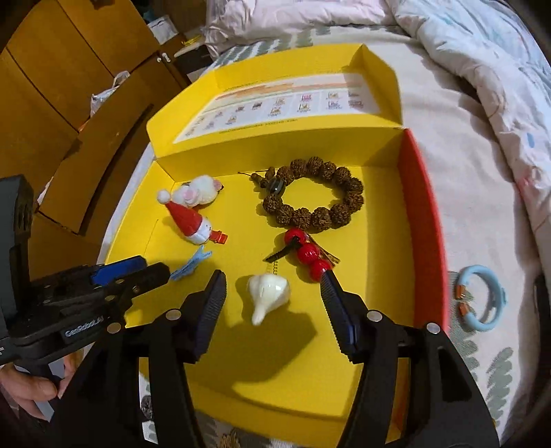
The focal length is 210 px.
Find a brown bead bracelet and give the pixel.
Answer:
(313, 193)

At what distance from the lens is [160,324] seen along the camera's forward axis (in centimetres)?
6.8

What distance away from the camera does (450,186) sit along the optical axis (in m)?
0.17

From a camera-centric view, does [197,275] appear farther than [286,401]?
Yes

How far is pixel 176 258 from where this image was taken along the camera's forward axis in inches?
9.11

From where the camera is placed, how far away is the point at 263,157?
0.24 m

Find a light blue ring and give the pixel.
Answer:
(482,298)

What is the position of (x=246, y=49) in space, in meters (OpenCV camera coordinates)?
(-0.084, -0.567, 0.531)

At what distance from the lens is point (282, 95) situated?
26.9 centimetres

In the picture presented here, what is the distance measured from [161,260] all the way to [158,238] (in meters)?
0.04

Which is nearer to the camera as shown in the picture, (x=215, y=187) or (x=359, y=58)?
(x=215, y=187)

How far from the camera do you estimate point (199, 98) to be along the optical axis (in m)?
0.34

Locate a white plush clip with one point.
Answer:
(200,193)

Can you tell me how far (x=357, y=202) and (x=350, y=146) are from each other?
66 millimetres

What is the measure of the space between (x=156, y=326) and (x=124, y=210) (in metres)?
0.36

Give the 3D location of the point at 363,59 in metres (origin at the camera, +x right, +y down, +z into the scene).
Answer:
(0.167, -0.297, 0.279)

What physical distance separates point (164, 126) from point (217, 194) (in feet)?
0.50

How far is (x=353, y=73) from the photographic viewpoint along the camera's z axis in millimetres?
279

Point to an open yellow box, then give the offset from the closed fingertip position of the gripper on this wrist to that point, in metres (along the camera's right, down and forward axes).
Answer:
[335,367], offset (0.047, 0.074, -0.001)

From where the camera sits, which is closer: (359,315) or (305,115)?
(359,315)

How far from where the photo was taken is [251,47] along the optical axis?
52.3cm

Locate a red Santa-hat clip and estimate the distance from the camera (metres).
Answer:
(188, 221), 0.205 metres

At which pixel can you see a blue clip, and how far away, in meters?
[189, 267], 0.210 meters
